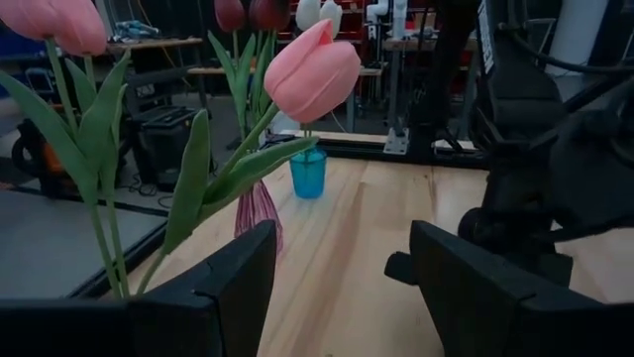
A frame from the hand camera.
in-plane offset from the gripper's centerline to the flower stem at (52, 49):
Left by 18.5 centimeters, up by 6.6 centimeters.
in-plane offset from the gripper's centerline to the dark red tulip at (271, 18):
Left by 5.8 centimeters, up by 10.0 centimeters.
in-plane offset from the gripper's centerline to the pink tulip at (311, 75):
Left by 1.4 centimeters, up by 5.1 centimeters.
